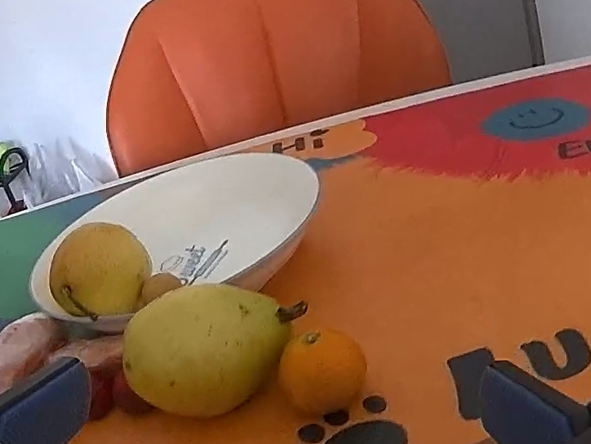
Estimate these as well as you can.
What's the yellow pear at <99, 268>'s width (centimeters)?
Probably around 6.0 cm.
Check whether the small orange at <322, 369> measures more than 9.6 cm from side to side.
Nope.
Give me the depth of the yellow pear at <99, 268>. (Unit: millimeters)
Around 332 mm.
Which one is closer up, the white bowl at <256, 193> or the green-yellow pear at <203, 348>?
The green-yellow pear sits closer.
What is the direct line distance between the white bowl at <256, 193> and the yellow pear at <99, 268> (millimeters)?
About 144 mm apart.
